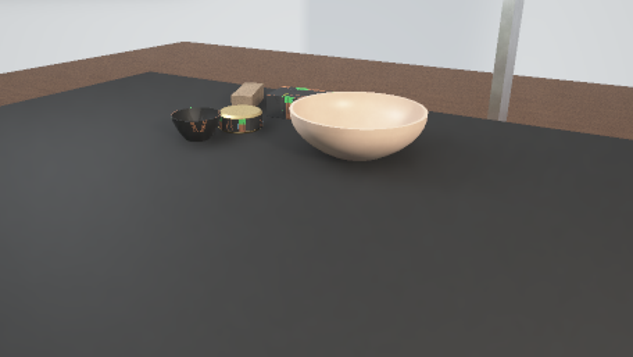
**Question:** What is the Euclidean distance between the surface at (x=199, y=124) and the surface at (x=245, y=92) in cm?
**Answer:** 24.4 cm

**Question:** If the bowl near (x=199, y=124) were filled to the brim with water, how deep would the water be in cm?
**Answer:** 4.3 cm

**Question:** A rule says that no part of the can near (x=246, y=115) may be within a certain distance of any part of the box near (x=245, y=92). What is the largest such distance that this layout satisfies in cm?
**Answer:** 6.2 cm

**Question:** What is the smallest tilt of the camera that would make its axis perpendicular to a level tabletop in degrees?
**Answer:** 66 deg

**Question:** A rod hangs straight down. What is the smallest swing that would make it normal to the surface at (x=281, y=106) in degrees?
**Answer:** 90 deg

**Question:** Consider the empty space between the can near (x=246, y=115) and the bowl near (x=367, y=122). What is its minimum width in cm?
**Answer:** 9.7 cm

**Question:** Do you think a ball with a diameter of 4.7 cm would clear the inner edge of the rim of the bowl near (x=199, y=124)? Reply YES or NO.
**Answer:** YES

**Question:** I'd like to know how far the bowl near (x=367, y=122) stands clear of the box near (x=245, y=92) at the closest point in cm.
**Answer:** 19.3 cm

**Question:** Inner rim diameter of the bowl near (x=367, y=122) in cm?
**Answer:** 22.1 cm

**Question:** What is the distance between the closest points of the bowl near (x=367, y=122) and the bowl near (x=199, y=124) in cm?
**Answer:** 13.5 cm

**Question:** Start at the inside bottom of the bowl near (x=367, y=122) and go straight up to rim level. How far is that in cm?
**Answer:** 7.1 cm

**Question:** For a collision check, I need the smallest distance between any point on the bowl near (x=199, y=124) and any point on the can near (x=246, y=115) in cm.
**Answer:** 1.0 cm

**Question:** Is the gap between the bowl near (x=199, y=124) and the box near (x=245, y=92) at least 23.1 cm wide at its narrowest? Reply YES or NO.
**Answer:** NO

